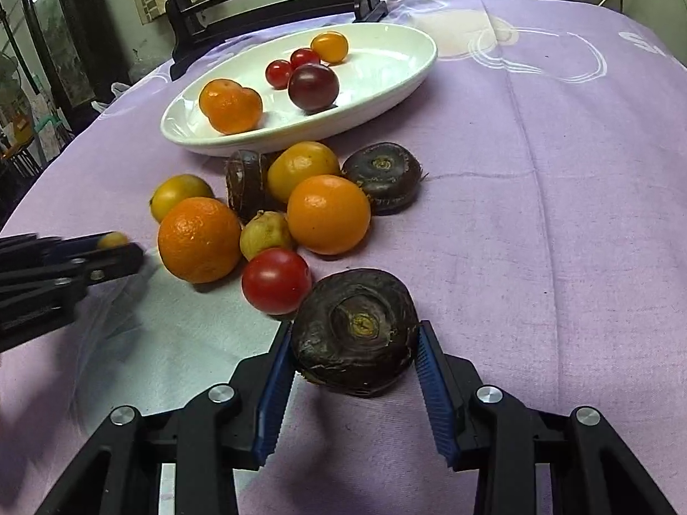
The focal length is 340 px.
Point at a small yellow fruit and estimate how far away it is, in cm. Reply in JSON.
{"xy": [266, 232], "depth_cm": 15.5}
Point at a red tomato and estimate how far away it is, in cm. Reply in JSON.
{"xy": [276, 282], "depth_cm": 13.8}
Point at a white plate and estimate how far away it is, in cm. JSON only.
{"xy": [390, 59], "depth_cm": 30.1}
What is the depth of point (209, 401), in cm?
7.1
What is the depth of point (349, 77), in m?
0.292
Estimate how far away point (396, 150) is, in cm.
18.3
